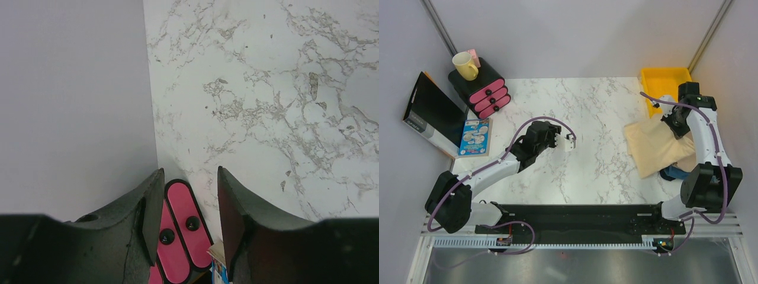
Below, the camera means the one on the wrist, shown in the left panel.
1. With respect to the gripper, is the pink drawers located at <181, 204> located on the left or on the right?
Left.
